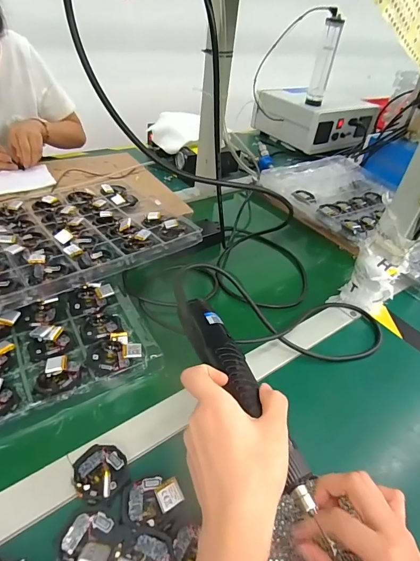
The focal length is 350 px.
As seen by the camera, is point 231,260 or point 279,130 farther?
point 279,130

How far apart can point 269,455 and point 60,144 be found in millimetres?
924

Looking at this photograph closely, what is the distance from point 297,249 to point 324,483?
58.6 cm

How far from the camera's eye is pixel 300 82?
105.7cm

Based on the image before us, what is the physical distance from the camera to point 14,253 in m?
0.524

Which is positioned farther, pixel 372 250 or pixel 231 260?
pixel 231 260

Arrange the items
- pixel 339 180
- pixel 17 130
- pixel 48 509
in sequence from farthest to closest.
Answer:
pixel 339 180 → pixel 17 130 → pixel 48 509

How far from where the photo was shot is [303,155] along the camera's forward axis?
1.065m

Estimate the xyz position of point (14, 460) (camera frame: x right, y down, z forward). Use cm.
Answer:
(-19.6, 18.0, 35.1)

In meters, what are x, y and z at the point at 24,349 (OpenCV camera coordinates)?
(-0.234, 0.088, 0.442)

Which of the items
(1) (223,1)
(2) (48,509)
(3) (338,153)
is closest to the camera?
(2) (48,509)

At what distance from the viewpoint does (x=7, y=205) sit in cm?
66.6

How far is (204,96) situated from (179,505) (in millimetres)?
694

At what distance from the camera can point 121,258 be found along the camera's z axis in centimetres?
54.6

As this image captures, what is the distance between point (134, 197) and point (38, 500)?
55.4 cm

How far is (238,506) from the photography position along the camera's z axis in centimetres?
22.6

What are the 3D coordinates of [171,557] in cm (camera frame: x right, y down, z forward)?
(-3.1, 22.3, 28.2)

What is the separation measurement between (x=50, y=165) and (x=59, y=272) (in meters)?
0.460

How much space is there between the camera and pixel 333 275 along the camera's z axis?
2.512 feet

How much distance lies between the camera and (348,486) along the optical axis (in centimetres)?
27.9

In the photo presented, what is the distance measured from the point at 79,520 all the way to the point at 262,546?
0.575ft

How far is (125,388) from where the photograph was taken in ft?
1.396

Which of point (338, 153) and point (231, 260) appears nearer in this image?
point (231, 260)
